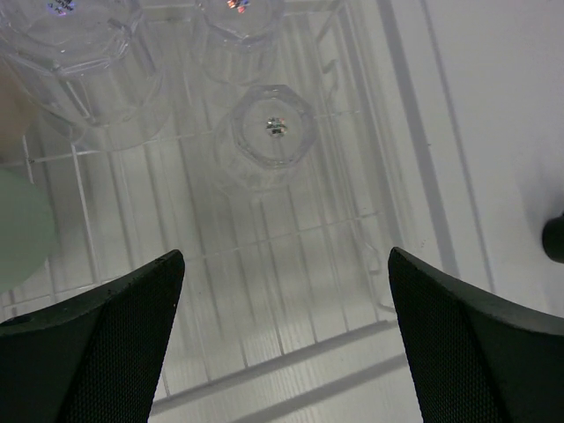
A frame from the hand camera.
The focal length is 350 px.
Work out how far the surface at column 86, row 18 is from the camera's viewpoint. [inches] Maybe 5.8 inches.
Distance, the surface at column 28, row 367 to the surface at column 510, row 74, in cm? 47.8 centimetres or so.
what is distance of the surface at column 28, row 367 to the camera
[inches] 2.4 inches or so.
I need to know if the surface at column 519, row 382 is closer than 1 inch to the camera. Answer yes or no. No
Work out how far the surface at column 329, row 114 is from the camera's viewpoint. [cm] I'd estimate 31.9 centimetres.
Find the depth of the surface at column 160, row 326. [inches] Its depth is about 4.8 inches.
